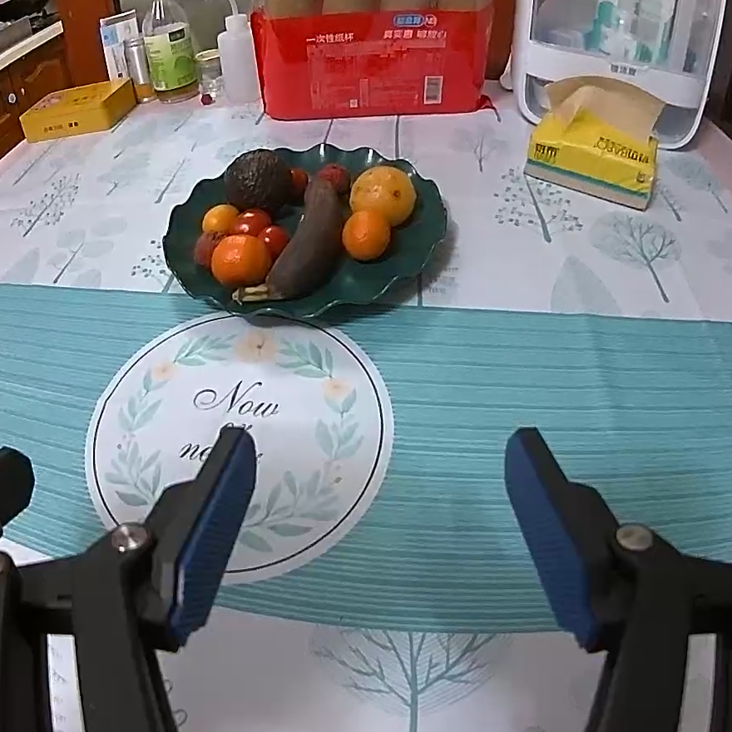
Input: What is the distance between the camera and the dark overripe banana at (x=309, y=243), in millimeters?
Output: 377 mm
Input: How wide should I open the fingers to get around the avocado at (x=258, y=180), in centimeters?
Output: 5.7 cm
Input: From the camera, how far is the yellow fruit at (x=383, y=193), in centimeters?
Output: 40.2 cm
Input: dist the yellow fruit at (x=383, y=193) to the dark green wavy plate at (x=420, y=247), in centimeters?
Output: 5.4 cm
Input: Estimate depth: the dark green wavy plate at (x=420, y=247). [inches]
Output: 15.5 in
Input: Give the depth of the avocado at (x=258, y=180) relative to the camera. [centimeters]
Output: 40.9 cm
